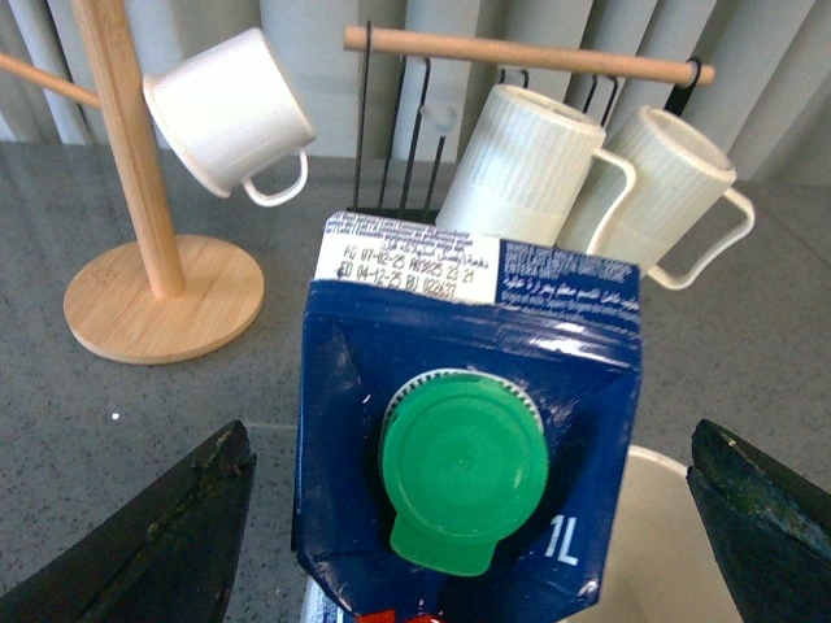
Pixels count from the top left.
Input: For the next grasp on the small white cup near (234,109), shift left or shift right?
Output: left
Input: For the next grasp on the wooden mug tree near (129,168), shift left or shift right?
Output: left
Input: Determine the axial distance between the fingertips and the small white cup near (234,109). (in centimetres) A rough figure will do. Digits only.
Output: 21
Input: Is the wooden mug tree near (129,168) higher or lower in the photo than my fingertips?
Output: higher
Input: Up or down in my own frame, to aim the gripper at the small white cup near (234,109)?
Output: up
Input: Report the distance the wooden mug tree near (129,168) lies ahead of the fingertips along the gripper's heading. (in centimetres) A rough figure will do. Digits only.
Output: 21
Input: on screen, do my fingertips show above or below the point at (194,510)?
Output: above
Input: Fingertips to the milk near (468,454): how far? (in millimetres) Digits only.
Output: 14
